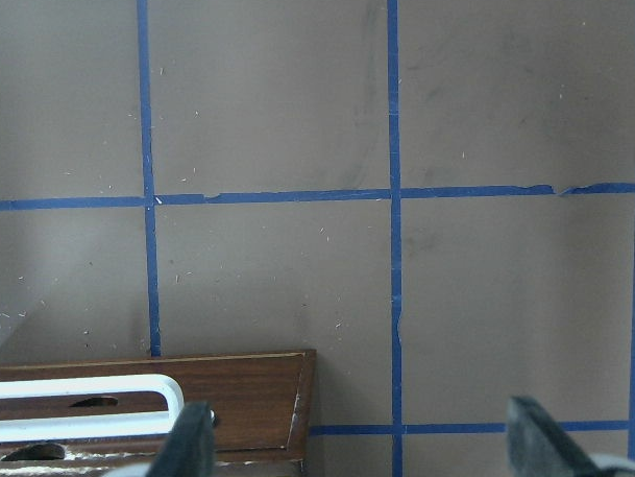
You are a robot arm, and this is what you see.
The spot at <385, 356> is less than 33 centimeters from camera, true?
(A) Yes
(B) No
B
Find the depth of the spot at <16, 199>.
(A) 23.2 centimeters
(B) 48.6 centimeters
B
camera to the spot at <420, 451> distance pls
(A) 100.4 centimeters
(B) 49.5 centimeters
B
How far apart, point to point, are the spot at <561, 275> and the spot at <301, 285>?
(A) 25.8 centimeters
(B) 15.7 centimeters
A
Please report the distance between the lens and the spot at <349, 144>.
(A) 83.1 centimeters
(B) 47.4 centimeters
B
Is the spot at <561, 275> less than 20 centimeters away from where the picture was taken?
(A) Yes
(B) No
B
